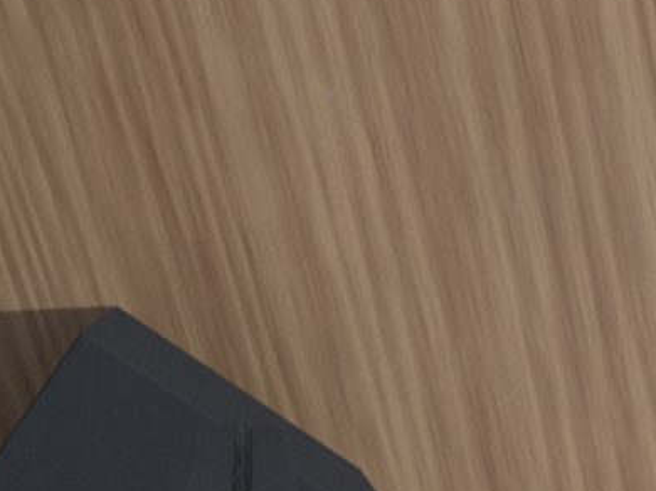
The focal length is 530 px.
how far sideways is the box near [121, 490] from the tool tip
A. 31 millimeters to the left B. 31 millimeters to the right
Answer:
A. 31 millimeters to the left
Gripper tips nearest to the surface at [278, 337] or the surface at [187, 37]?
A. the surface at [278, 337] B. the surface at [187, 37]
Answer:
A. the surface at [278, 337]
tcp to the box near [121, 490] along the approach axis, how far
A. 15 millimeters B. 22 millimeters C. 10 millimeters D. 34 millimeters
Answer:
D. 34 millimeters
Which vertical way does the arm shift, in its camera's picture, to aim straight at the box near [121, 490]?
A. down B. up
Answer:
A. down
